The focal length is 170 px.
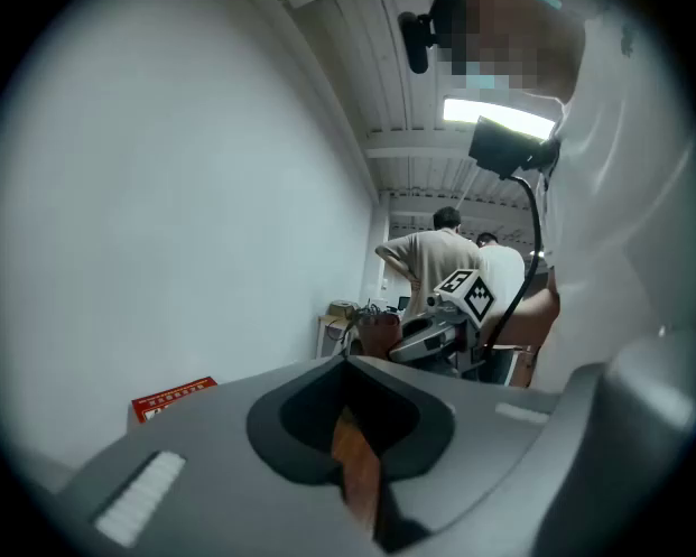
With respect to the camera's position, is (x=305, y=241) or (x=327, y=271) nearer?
(x=305, y=241)

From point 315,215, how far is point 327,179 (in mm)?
358

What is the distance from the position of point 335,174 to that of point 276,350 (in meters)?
1.485

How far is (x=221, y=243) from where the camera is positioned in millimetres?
599

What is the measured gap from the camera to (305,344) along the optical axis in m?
1.296

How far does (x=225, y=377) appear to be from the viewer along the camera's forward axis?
636mm

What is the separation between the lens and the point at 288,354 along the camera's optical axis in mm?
1105

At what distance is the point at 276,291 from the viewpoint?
949mm

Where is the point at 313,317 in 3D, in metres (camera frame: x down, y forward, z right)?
(0.328, 1.380, -0.290)

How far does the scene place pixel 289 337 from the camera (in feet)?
3.635

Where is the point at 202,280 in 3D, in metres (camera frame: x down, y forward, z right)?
(0.009, 0.541, -0.563)

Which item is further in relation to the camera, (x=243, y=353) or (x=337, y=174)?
(x=337, y=174)

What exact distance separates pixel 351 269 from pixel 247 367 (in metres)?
1.515

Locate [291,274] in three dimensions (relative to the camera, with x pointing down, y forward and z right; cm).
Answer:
(-2.9, 106.4, -36.2)

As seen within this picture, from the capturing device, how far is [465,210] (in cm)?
238.1

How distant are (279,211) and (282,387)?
986 mm

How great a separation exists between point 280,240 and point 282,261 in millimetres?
127

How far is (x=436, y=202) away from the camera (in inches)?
101.31

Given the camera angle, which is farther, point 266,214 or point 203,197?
point 266,214

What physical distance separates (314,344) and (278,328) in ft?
1.770

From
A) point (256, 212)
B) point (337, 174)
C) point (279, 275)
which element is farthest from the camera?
point (337, 174)

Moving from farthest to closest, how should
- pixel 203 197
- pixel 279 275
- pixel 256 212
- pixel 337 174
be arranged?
pixel 337 174 > pixel 279 275 > pixel 256 212 > pixel 203 197

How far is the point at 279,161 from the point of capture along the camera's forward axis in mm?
794
